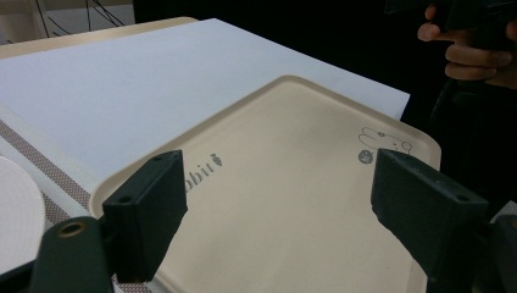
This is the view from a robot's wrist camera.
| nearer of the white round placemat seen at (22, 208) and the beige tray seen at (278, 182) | The white round placemat |
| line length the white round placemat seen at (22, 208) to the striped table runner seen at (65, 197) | 48mm |
